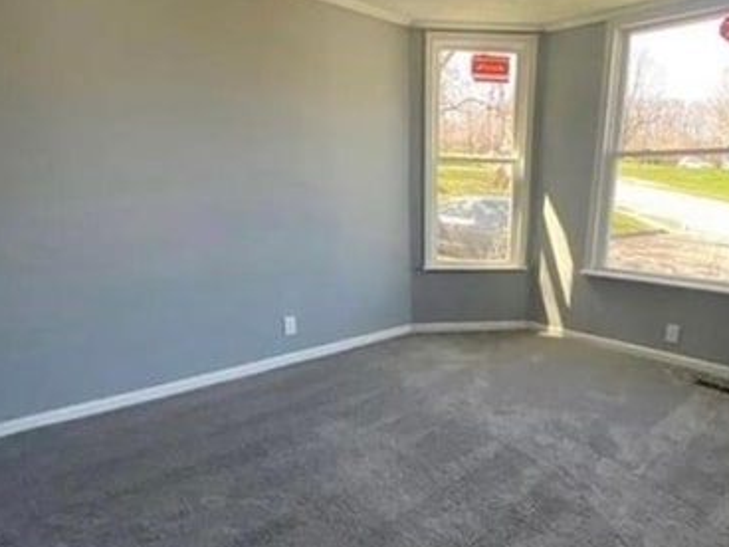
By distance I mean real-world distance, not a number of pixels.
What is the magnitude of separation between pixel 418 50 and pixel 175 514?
3.13 m

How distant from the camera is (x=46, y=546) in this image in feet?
6.88

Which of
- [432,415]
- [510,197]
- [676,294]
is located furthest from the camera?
[510,197]

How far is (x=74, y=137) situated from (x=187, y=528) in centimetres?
180

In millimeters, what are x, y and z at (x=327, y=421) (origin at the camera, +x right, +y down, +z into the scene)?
(-161, 724, 2916)

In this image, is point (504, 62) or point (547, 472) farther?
point (504, 62)

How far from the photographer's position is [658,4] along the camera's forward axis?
3.26m

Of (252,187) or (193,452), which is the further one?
(252,187)

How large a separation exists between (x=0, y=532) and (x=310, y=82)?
260cm

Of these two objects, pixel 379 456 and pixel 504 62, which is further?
pixel 504 62

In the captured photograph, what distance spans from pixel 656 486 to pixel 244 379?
7.52 ft

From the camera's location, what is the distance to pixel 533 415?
9.32ft

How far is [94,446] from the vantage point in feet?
9.10

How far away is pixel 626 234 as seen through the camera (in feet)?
12.3

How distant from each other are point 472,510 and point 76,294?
210cm

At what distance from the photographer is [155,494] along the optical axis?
2.36 meters

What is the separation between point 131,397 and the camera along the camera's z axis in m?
3.23

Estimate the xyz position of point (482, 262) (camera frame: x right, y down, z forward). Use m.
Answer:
(0.90, -0.08, 4.30)

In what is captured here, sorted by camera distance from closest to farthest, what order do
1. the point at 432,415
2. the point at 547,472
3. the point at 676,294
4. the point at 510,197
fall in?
the point at 547,472 < the point at 432,415 < the point at 676,294 < the point at 510,197

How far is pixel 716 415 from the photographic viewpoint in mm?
2722

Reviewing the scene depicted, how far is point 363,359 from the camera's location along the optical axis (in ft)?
12.4

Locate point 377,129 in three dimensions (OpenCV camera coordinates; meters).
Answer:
(0.11, -0.95, 3.95)

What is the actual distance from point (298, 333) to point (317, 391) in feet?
1.94
